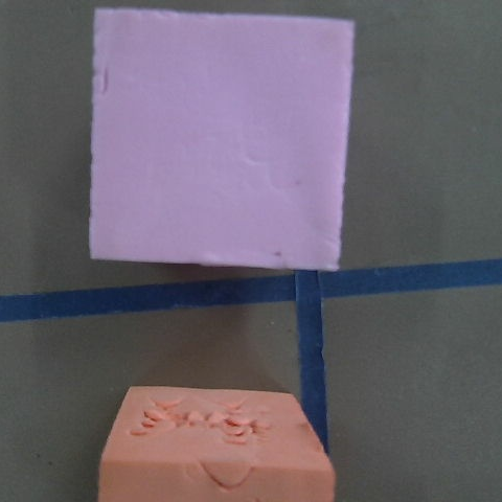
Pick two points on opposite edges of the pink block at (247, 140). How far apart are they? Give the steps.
Physical span ≈ 6.1 cm
Opposite edges: (92, 133), (346, 145)
Apparent span = √((346 − 92)² + (145 − 133)²) = 254 px
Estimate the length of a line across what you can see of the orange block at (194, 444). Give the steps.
Physical span ≈ 6.0 cm
Opposite edges: (107, 444), (320, 444)
Apparent span = 320 − 107 = 213 px
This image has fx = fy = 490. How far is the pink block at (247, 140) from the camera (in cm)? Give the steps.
Distance = focal length × physical span ÷ apparent span = 490 × 6.1 ÷ 254 = 11.8 cm
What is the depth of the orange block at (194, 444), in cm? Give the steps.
Distance = focal length × physical span ÷ apparent span = 490 × 6.0 ÷ 213 = 13.8 cm
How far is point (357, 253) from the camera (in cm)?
17.9
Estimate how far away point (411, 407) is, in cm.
18.4
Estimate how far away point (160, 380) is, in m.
0.18
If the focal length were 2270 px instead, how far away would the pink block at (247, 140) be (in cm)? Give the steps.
Distance = focal length × physical span ÷ apparent span = 2270 × 6.1 ÷ 254 = 54.5 cm
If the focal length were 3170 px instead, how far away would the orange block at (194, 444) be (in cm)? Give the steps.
Distance = focal length × physical span ÷ apparent span = 3170 × 6.0 ÷ 213 = 89.3 cm
